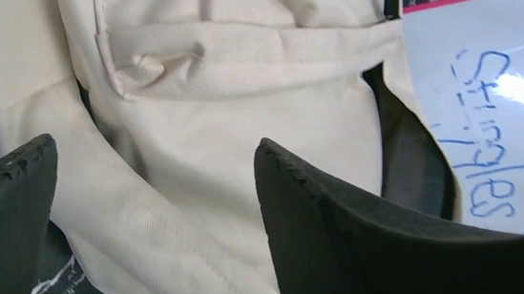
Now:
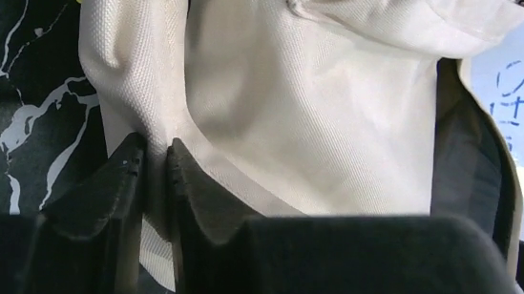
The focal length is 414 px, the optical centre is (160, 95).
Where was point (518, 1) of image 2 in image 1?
[361, 25]
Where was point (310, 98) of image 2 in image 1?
[169, 151]
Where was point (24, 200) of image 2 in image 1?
hidden
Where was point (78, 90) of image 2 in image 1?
hidden
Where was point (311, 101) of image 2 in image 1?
[171, 152]
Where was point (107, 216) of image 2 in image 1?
on the gripper
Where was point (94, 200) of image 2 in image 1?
on the gripper
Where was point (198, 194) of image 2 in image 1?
on the gripper
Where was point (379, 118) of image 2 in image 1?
hidden
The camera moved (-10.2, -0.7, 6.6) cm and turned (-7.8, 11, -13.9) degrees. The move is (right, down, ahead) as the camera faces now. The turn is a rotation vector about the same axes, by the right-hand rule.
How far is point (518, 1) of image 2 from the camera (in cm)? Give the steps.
Match in image 1: (361, 25)
Lens distortion: too large to triangulate
Estimated depth ≈ 22.0 cm
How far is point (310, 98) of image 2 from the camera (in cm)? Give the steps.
Match in image 1: (169, 151)
Lens distortion: small
With the camera's turn undone = (169, 151) rotated by (7.8, -11, 13.9) degrees = (83, 86)
Disparity in x = 83 − 310 = -227 px
Pixels from centre = 83 − 160 = -77 px
Depth = (focal length × move right − pixels from centre × move ahead) / disparity = (414 × (-10.2) − (-77) × 6.6) / (-227) = (-4222.8 − (-508.2)) / (-227) = -3714.6 / (-227) = 16.4 cm
